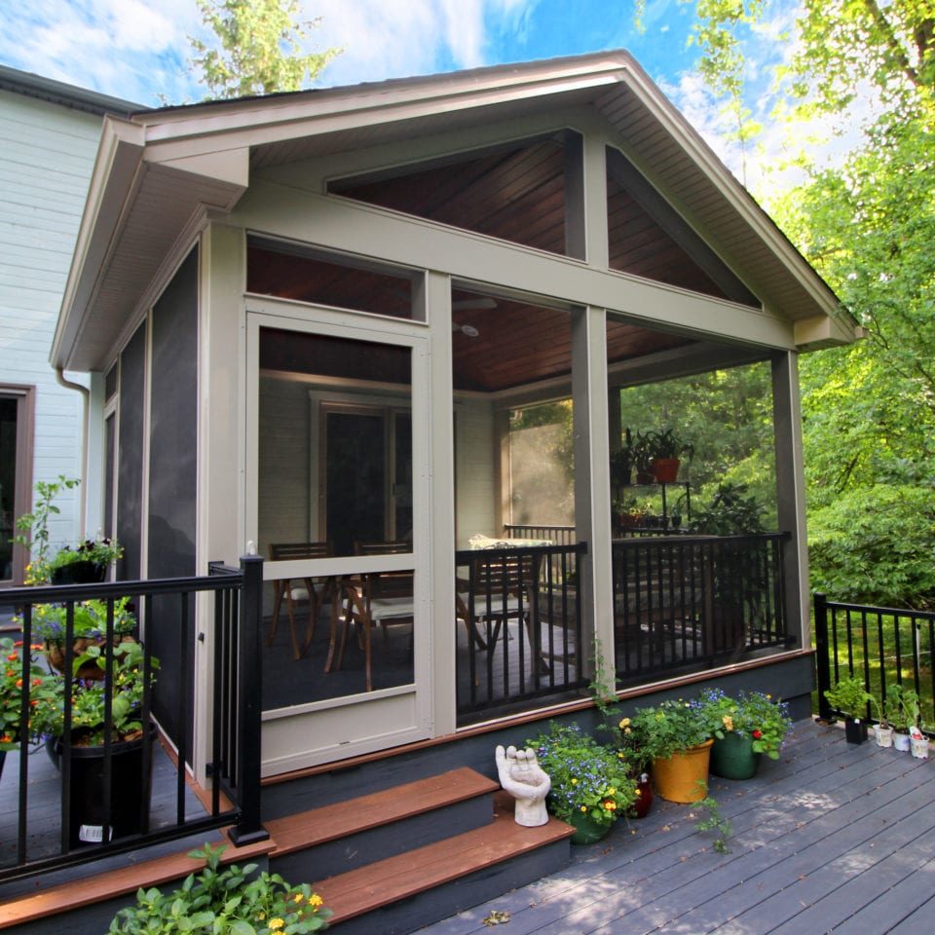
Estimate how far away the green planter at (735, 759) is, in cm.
378.5
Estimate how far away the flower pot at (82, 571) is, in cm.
430.9
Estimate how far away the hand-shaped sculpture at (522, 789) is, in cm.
295.3
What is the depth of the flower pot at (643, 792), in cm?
331.6
